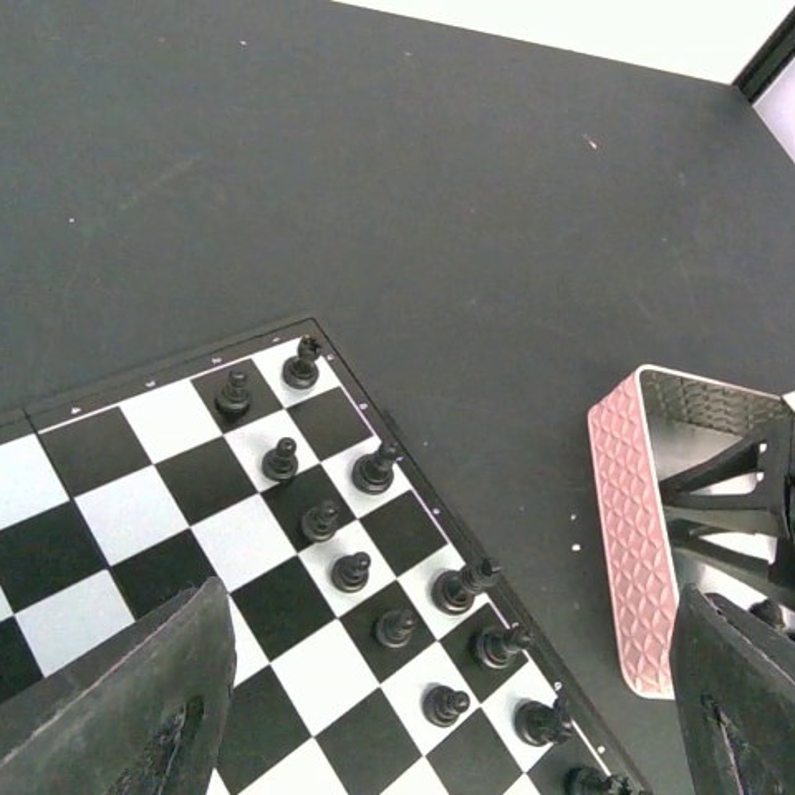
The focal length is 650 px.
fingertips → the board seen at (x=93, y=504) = 21.1cm
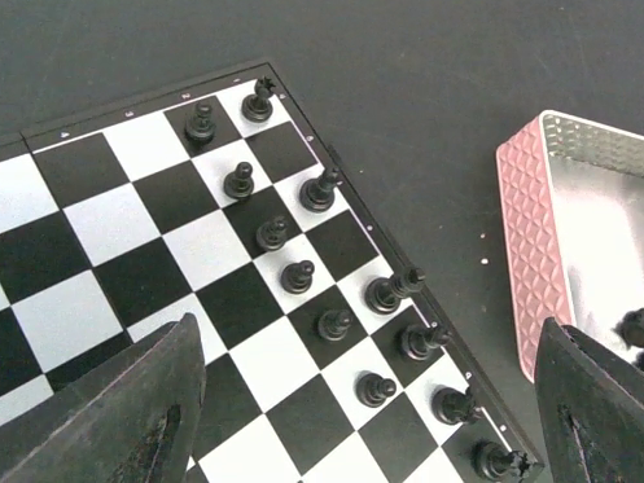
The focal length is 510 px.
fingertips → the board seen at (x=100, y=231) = 18.4cm
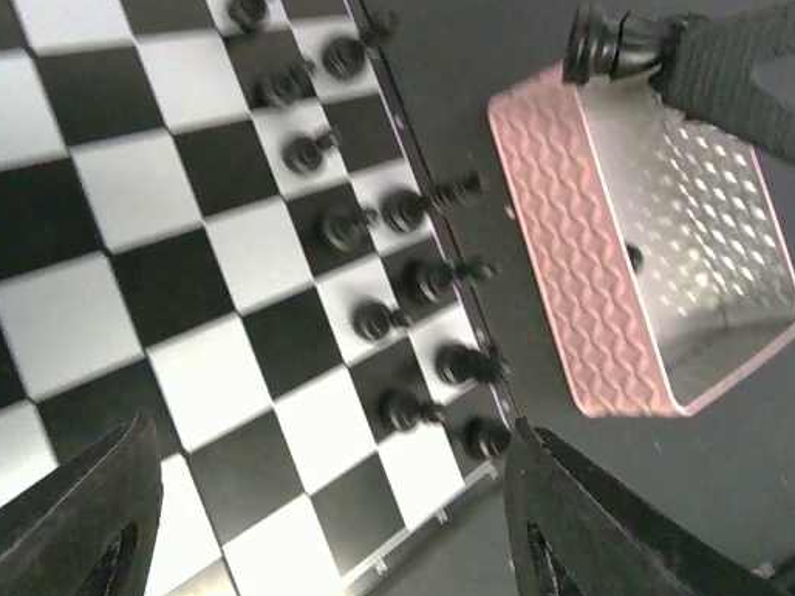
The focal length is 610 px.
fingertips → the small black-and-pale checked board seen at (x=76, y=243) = 11.2cm
